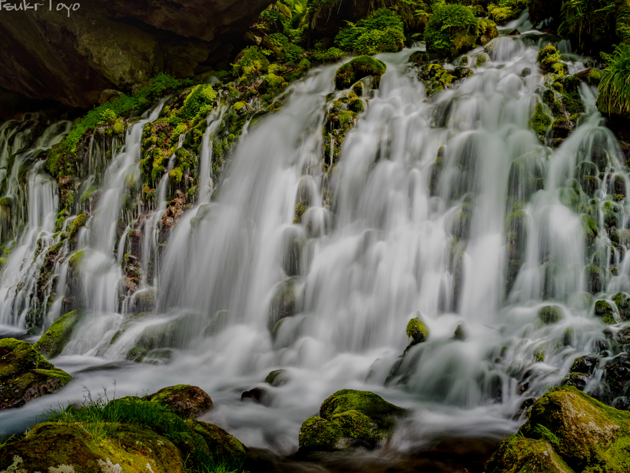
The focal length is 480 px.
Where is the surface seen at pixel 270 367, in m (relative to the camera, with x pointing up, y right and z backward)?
(-2.07, -0.71, -7.53)

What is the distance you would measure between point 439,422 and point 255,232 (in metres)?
5.76

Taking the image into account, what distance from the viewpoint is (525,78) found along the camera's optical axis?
1042cm

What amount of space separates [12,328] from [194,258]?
4.97m

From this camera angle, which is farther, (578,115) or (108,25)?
(108,25)

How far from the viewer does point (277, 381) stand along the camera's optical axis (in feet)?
22.1

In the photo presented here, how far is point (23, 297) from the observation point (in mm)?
11506

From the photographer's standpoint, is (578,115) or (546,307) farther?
(578,115)

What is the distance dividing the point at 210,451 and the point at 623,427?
3.28 meters

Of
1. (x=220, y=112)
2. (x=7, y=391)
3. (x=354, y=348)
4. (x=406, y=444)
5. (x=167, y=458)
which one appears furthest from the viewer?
(x=220, y=112)

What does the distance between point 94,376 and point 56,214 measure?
848 cm

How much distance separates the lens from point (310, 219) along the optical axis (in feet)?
31.4

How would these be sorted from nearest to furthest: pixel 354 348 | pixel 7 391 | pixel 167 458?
pixel 167 458
pixel 7 391
pixel 354 348

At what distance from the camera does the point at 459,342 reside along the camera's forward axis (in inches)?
258

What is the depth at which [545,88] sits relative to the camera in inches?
388

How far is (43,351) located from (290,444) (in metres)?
6.03

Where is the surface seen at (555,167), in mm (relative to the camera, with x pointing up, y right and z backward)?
(1193, 4153, -8397)

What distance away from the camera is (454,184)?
8.95 meters

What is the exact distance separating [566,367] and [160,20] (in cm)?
1457

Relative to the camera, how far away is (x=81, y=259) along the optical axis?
11.2m

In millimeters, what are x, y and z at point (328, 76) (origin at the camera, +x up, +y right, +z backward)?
(4535, 374, -13608)

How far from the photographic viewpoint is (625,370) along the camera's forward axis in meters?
5.38

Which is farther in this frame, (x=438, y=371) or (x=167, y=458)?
(x=438, y=371)
